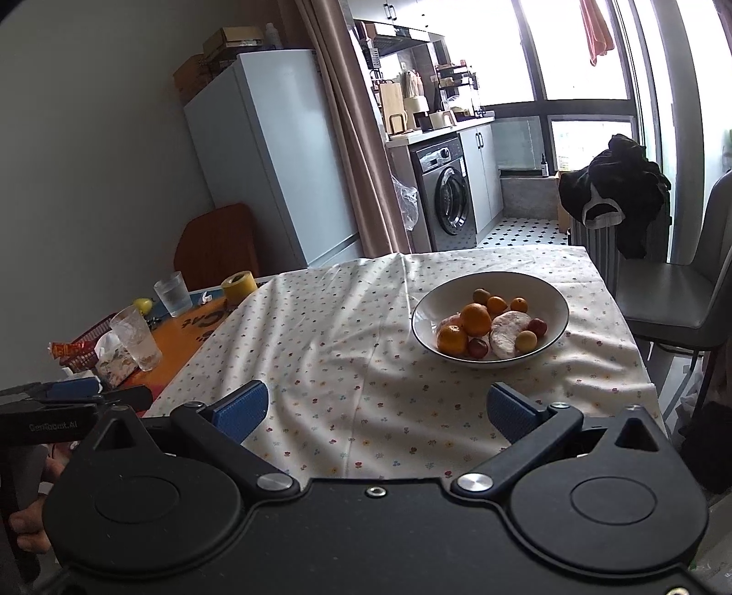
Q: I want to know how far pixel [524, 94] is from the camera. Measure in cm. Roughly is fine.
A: 228 cm
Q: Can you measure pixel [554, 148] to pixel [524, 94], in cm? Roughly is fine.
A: 53 cm
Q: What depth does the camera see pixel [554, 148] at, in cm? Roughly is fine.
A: 236 cm
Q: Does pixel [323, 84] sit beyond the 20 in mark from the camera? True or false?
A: True
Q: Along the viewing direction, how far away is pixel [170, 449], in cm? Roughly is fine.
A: 8 cm
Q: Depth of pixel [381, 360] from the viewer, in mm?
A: 457 mm
